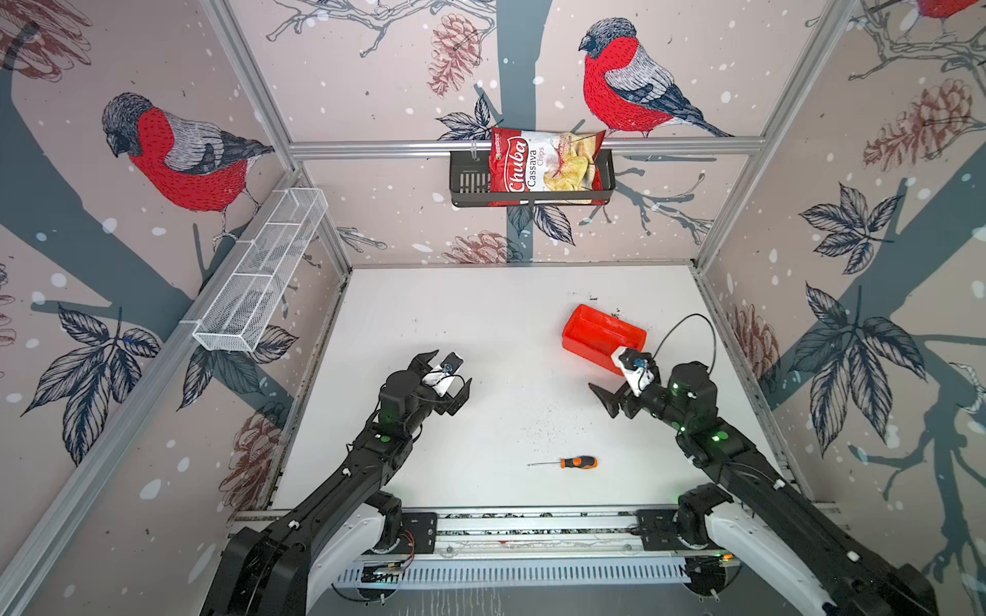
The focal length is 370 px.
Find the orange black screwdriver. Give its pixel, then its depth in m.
(582, 461), 0.815 m
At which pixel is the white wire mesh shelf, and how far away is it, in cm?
(235, 316), 71.3 cm
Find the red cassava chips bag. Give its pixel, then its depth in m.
(521, 160), 0.892 m
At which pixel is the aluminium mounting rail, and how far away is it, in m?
(567, 532), 0.757 m
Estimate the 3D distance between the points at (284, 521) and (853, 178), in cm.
109.6
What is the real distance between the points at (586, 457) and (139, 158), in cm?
98.8
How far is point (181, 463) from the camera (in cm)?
65.3
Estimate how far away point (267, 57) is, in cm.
80.1
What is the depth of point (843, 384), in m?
0.748
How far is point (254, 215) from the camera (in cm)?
84.4
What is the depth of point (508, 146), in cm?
87.8
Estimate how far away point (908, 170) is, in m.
0.612
